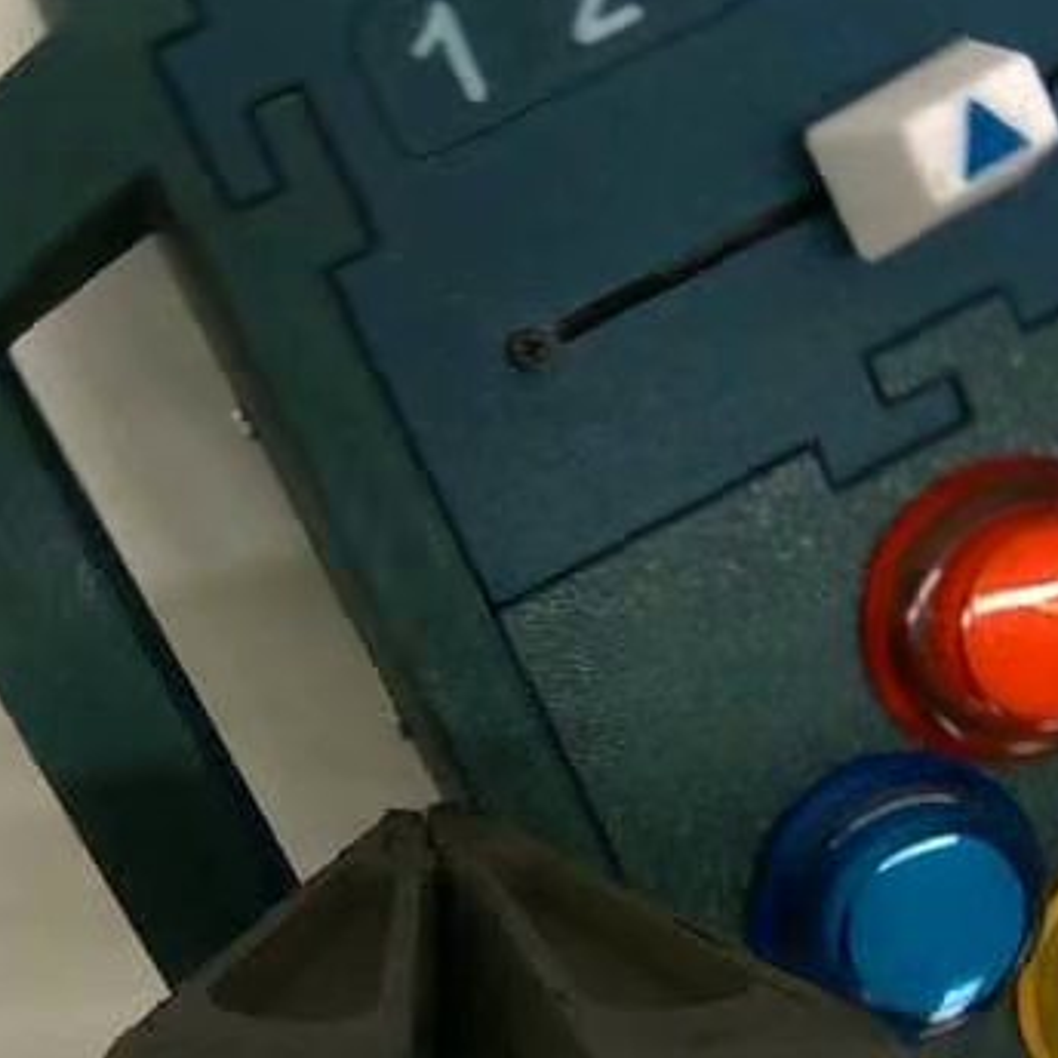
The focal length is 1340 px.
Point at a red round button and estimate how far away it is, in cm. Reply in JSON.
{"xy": [1010, 610], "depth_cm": 13.5}
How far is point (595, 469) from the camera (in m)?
0.135
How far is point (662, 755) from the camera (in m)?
0.141
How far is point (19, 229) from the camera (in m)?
0.124
